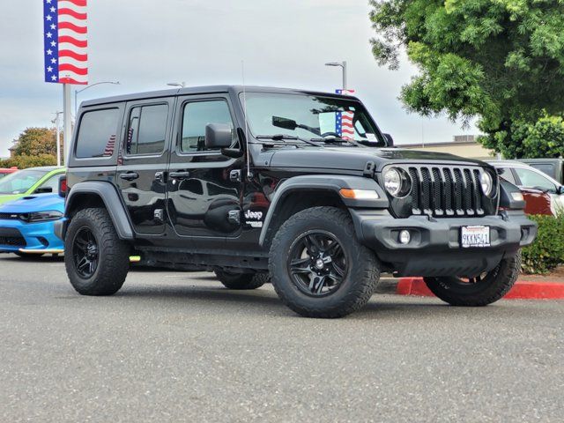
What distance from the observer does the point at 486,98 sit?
57.3 feet

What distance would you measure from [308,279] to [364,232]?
785 millimetres

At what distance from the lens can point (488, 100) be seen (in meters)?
17.4

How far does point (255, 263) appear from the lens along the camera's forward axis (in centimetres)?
852

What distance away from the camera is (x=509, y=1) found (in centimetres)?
1670

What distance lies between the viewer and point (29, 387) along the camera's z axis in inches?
208

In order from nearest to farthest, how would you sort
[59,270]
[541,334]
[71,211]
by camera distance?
[541,334]
[71,211]
[59,270]

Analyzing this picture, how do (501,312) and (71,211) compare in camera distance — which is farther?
(71,211)

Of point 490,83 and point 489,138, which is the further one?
point 489,138

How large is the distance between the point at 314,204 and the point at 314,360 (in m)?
2.38

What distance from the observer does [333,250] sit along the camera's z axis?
764cm

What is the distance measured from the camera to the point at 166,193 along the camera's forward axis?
29.9ft

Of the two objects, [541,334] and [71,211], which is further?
[71,211]

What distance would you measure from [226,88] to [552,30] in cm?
981

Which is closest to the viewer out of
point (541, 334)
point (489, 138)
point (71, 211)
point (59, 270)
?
point (541, 334)

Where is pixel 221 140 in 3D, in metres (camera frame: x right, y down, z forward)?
(-0.52, -0.61, 8.21)

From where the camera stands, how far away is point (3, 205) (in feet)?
51.9

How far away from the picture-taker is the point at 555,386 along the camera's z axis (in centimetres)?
520

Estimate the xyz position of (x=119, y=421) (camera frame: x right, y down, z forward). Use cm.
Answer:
(-76, 99, 450)

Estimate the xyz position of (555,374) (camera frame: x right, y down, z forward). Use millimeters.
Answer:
(1572, 939, 5500)

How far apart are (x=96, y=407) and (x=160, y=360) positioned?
119 cm

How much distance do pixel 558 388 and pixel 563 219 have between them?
6.03m

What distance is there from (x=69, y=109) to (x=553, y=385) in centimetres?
2149
